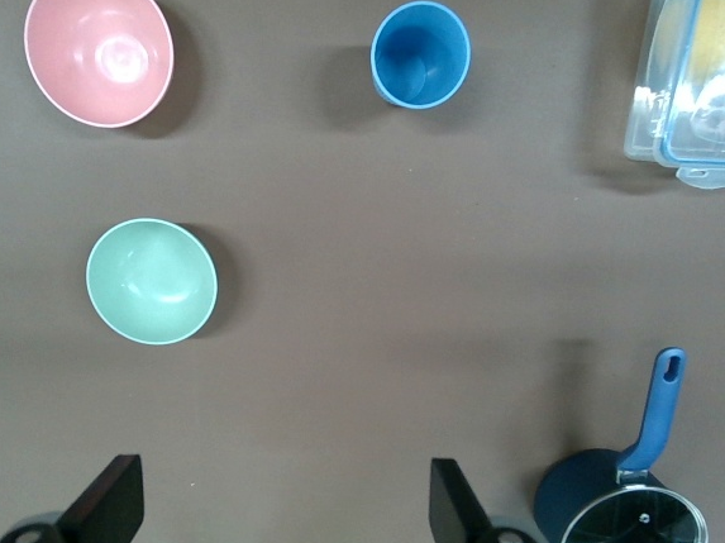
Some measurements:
Q1. Measured side to side, is the green bowl larger than 160 millimetres? Reply YES or NO.
A1. NO.

Q2. please estimate depth for the green bowl
Reply in plain English.
A2. The green bowl sits about 494 millimetres away.

